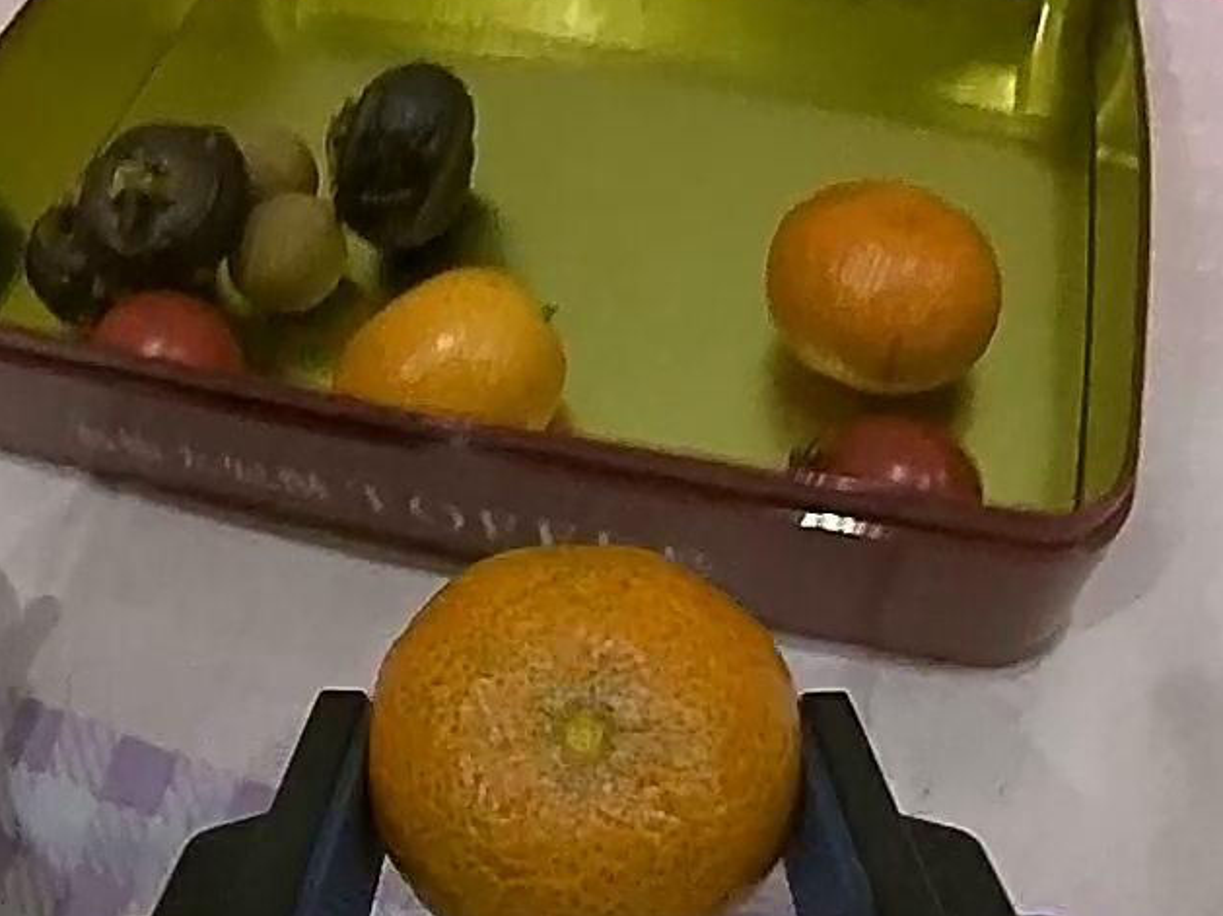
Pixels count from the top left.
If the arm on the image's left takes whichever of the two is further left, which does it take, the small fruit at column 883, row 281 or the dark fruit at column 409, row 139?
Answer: The dark fruit.
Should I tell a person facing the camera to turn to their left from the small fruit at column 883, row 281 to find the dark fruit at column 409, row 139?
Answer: No.
